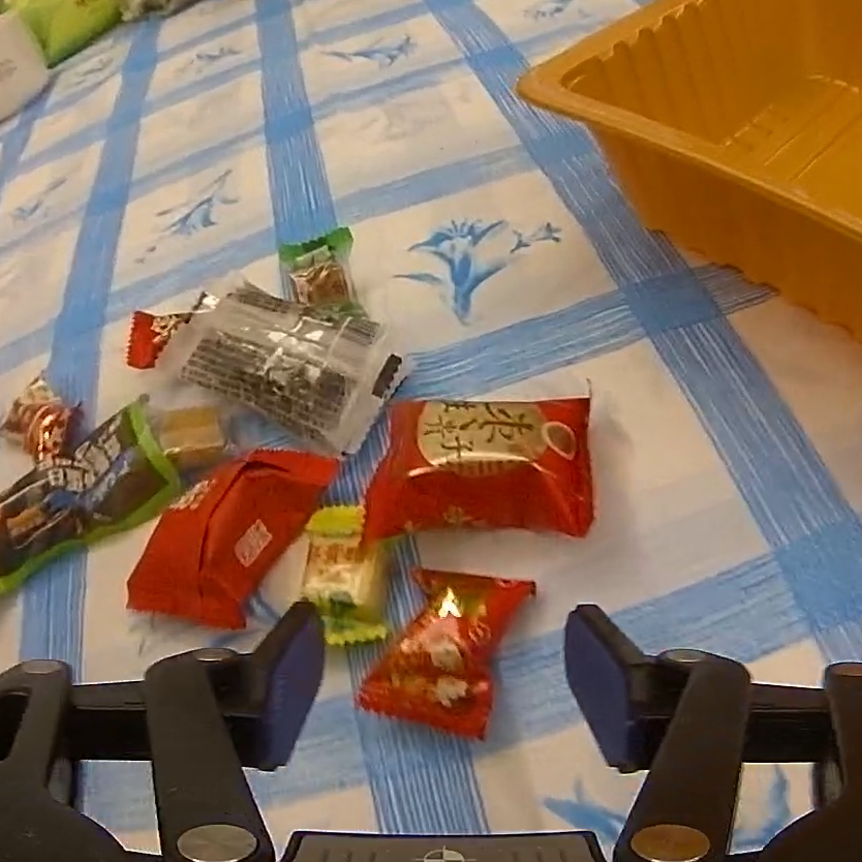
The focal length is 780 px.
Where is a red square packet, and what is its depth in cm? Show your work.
Pixel: (228, 539)
Edge pixels: (177, 502), (277, 560)
Size in the image = √((277 − 177)² + (560 − 502)²) = 116 px
Physical size ≈ 3.5 cm
Distance = focal length × physical size ÷ size in the image = 780 × 3.5 ÷ 116 = 23.5 cm
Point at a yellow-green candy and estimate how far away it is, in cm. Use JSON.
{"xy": [342, 575], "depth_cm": 21.1}
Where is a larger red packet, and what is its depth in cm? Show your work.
Pixel: (497, 471)
Edge pixels: (375, 470), (591, 467)
Size in the image = √((591 − 375)² + (470 − 467)²) = 216 px
Physical size ≈ 6.0 cm
Distance = focal length × physical size ÷ size in the image = 780 × 6.0 ÷ 216 = 21.7 cm
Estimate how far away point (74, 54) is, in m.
0.647
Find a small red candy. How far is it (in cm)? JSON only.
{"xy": [445, 657], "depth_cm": 18.2}
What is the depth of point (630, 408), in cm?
23.6
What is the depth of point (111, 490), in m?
0.247
